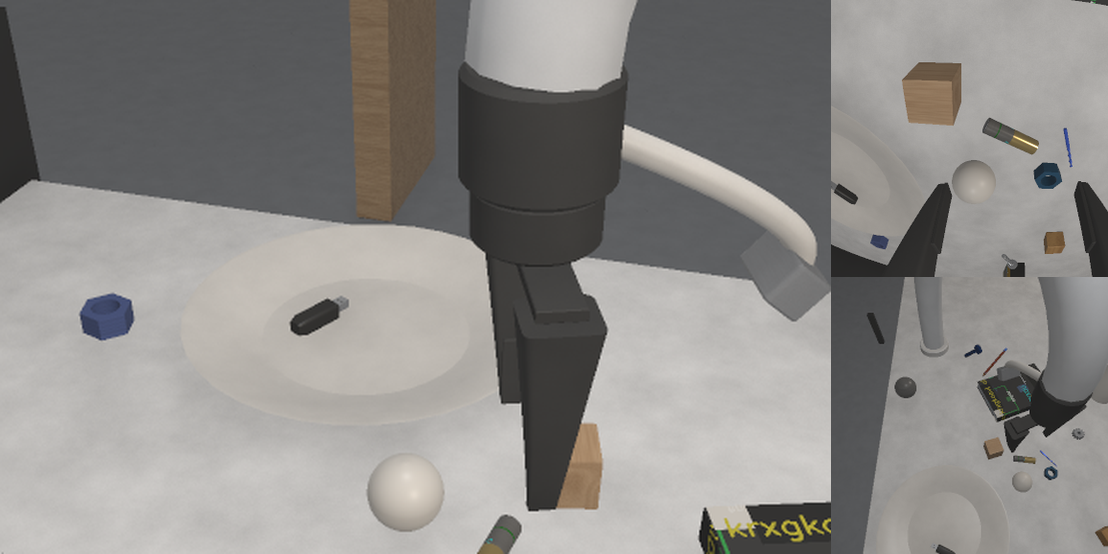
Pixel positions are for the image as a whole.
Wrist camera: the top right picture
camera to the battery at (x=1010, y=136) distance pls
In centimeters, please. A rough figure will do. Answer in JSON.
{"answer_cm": 19}

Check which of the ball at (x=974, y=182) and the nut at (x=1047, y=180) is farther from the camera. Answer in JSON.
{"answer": "nut"}

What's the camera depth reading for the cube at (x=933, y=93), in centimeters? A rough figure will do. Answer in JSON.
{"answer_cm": 15}

